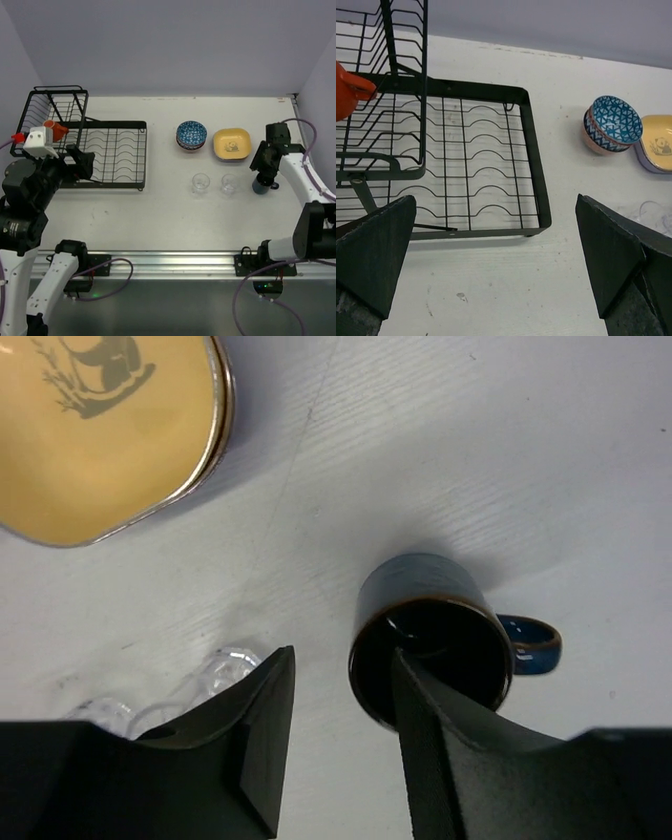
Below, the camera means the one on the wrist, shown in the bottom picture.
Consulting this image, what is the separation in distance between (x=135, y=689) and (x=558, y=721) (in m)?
0.272

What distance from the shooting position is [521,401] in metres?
0.193

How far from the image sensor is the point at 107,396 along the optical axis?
19.3cm

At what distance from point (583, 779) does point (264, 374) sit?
0.698ft

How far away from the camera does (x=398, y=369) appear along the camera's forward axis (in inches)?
7.59

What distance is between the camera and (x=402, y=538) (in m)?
0.220

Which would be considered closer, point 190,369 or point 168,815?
point 168,815

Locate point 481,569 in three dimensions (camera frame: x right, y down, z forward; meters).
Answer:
(0.074, -0.013, 0.223)

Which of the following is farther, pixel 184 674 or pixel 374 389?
pixel 184 674

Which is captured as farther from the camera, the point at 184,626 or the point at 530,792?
the point at 184,626

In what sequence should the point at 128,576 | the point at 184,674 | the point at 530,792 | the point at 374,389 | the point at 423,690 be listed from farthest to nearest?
the point at 184,674 > the point at 128,576 > the point at 374,389 > the point at 423,690 > the point at 530,792

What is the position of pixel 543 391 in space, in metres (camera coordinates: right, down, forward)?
(0.093, -0.095, 0.191)

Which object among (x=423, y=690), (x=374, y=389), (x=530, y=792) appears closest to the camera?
(x=530, y=792)

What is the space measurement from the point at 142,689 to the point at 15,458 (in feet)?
0.492

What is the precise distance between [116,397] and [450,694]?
20.1 centimetres

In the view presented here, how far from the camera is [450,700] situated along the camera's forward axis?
96mm

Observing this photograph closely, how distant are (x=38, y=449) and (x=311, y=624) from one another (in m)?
0.165

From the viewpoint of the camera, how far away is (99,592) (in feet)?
0.814

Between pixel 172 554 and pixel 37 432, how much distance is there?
86 mm

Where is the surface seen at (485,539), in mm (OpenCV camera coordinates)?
(74, -29, 217)

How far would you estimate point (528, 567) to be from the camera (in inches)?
8.68

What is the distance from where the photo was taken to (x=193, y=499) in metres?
0.223

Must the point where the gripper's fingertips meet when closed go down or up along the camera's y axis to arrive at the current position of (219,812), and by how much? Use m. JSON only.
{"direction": "down", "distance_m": 0.018}

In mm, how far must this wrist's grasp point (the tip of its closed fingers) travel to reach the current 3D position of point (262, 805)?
64

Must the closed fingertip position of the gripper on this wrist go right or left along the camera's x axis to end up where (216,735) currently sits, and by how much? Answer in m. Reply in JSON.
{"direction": "left", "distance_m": 0.022}

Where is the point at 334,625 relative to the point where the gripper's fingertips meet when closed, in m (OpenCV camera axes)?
(-0.004, 0.001, 0.093)

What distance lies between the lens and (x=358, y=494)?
0.215 metres
